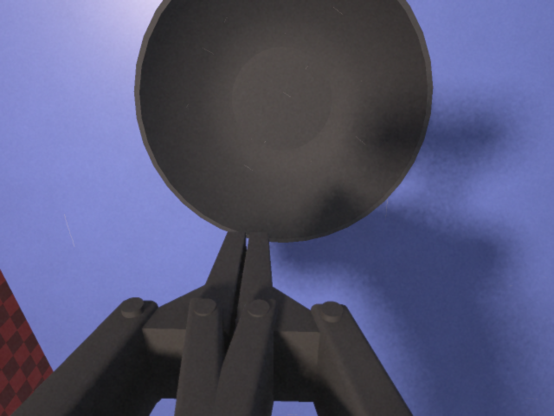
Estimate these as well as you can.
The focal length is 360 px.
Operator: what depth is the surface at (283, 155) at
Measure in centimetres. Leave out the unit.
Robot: 27.0
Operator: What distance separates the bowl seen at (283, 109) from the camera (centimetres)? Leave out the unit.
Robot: 25.6
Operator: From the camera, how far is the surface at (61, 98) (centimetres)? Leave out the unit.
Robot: 25.5
